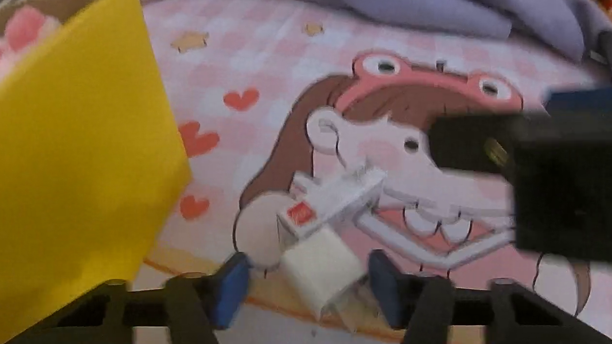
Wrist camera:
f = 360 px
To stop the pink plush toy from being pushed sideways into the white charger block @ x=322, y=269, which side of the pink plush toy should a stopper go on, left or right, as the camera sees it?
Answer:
right
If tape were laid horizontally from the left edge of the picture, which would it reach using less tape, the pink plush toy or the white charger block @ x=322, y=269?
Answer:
the pink plush toy
